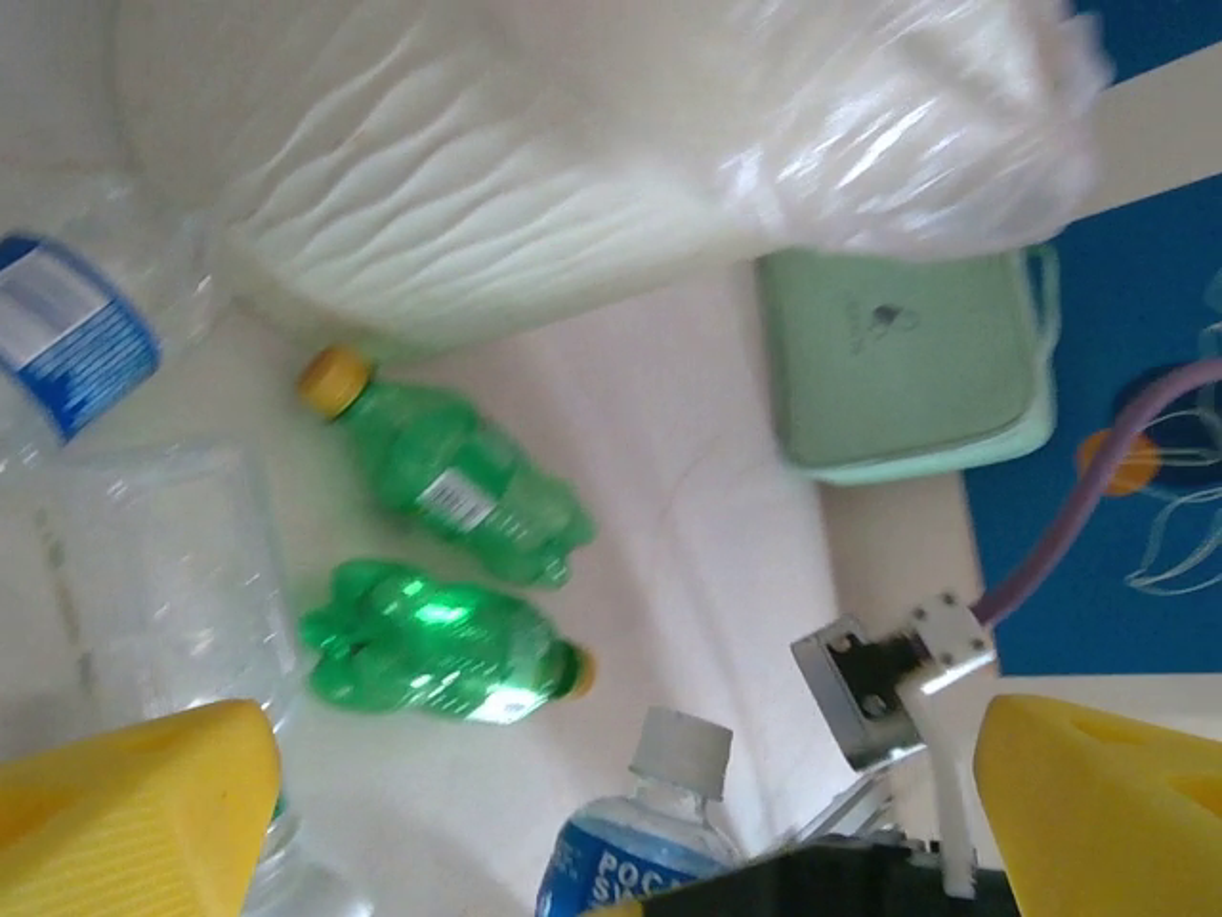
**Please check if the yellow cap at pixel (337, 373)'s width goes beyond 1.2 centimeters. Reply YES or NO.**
YES.

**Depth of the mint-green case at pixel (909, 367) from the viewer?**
65.0 centimeters.

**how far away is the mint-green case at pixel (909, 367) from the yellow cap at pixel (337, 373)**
50.7 centimeters.

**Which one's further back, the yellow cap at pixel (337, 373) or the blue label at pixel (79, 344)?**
The yellow cap.

